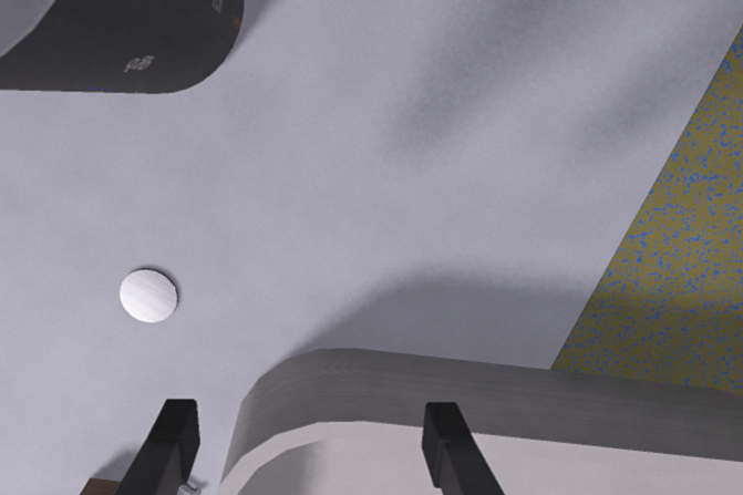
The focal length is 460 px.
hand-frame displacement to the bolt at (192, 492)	left: 6 cm / down: 11 cm / forward: 8 cm
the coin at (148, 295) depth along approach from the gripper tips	8 cm
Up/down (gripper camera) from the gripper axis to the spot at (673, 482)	down
